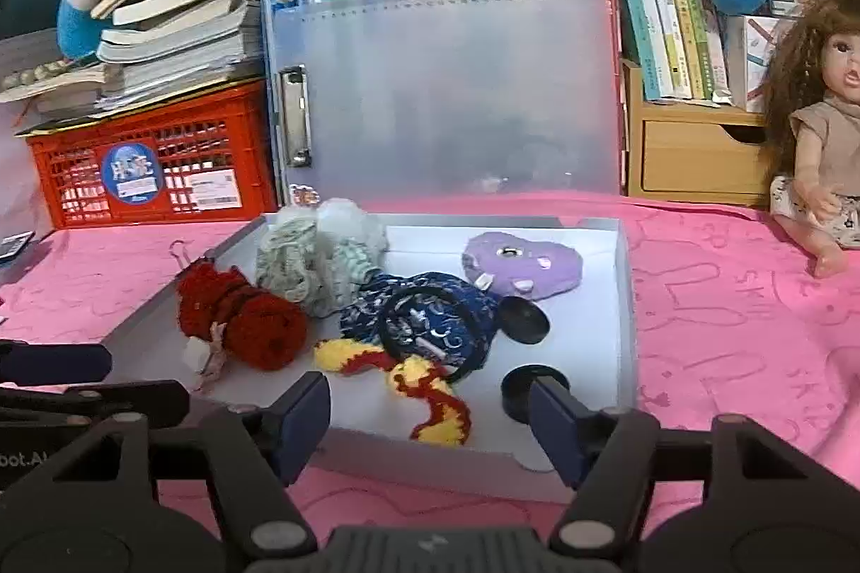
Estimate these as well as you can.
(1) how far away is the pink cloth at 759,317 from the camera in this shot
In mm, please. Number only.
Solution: 295
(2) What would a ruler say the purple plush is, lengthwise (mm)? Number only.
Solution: 79
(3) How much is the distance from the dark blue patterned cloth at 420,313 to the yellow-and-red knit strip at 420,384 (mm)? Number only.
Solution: 44
